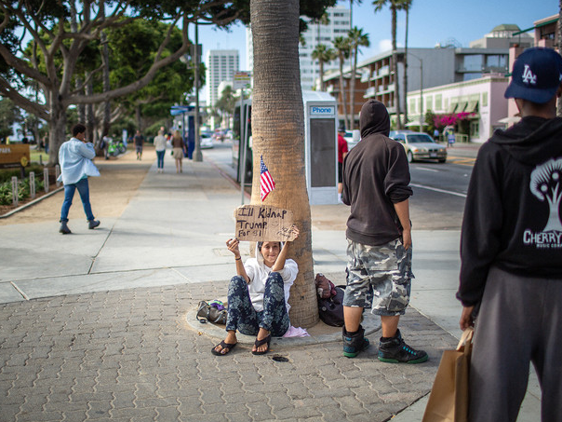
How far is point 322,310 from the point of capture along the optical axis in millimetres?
5485

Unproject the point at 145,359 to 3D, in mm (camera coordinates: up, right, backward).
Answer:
(-1183, -1083, -4627)

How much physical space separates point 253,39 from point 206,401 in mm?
3240

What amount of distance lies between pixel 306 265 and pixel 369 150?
140cm

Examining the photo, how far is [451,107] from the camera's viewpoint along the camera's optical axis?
65502 millimetres

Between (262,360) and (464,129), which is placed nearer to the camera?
(262,360)

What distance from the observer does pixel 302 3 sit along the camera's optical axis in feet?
61.6

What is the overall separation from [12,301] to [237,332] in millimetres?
2706

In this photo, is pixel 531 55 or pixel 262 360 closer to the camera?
pixel 531 55

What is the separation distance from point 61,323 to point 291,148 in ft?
8.95

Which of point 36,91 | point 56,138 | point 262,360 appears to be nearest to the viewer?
point 262,360

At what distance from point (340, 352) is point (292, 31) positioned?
9.45ft

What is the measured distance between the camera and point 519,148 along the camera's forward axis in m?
2.44

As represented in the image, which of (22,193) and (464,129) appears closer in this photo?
(22,193)

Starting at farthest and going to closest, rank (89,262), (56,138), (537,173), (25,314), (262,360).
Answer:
(56,138), (89,262), (25,314), (262,360), (537,173)

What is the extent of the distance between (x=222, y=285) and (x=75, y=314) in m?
1.76

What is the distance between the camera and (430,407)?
2554 millimetres

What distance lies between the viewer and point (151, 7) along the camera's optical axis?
61.0ft

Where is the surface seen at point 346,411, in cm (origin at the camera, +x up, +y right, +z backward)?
(-129, 42, -379)

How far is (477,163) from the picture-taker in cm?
250

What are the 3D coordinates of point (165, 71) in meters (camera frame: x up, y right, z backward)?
(9.52, -7.91, -39.49)

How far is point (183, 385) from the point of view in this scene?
13.6 feet

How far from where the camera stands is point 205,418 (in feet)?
12.0
